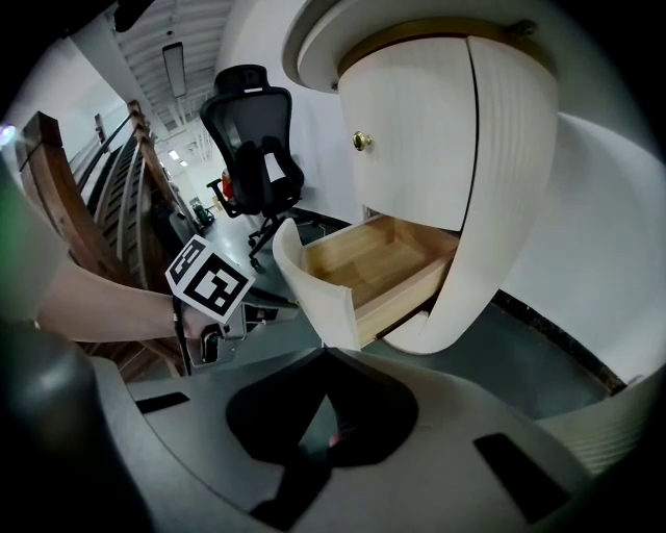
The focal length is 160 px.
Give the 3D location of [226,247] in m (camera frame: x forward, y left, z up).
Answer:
(1.510, 1.143, 0.222)

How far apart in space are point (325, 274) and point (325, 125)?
2.879ft

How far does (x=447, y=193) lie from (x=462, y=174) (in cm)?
2.7

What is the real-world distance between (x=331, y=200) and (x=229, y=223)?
2.03 meters

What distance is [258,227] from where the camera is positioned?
167.8 cm

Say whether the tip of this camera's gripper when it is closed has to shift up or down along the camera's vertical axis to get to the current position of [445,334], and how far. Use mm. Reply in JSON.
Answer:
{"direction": "down", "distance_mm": 132}

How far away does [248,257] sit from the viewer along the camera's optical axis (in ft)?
3.98

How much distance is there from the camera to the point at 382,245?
437mm

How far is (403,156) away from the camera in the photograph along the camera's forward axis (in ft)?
0.51

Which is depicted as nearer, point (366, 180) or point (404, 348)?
point (366, 180)

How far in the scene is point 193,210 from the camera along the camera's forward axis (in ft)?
7.46

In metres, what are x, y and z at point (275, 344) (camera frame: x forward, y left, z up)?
(0.610, 0.241, -0.325)

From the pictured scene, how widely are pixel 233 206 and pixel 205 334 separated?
89.1cm

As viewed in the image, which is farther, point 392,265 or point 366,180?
point 392,265

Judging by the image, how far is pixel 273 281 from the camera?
0.92 metres

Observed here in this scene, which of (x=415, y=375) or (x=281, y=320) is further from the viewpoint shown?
(x=281, y=320)

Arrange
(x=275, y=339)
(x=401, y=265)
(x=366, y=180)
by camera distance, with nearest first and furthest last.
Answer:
(x=366, y=180), (x=401, y=265), (x=275, y=339)

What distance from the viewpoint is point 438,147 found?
4.87 inches

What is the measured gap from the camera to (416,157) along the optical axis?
0.481 feet

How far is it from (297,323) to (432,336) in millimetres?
529

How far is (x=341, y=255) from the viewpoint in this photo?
40.3cm

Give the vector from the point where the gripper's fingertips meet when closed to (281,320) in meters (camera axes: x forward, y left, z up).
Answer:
(0.124, 0.071, -0.028)

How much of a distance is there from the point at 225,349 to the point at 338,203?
1038 millimetres

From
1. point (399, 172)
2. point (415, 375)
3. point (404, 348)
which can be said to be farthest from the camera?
point (404, 348)

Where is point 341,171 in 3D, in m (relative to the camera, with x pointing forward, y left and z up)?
(0.839, -0.058, 0.568)

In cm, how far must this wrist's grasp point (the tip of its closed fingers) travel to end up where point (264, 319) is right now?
14.3

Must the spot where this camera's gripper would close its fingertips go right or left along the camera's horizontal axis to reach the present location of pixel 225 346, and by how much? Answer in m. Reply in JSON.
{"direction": "left", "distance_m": 0.132}
